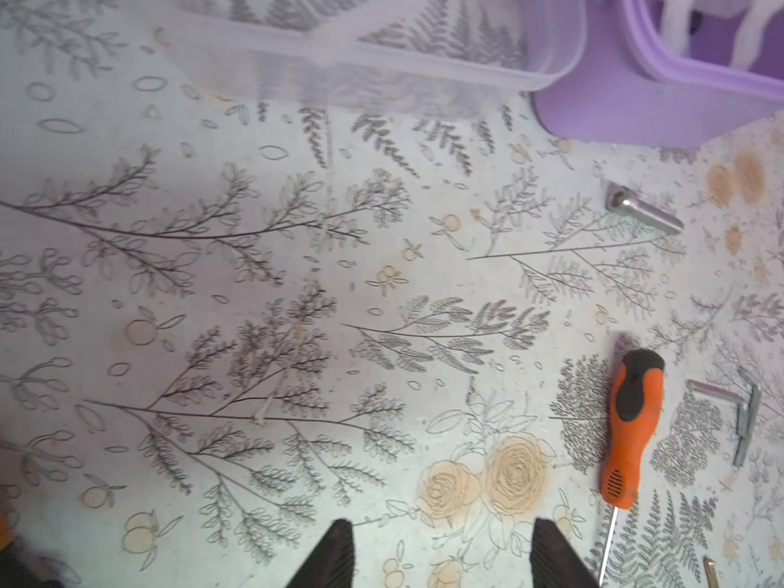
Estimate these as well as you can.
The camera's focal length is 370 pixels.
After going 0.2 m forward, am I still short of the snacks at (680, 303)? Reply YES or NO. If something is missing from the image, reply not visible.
not visible

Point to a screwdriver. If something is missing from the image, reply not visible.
(628, 422)

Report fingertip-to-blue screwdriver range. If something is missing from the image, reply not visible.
not visible

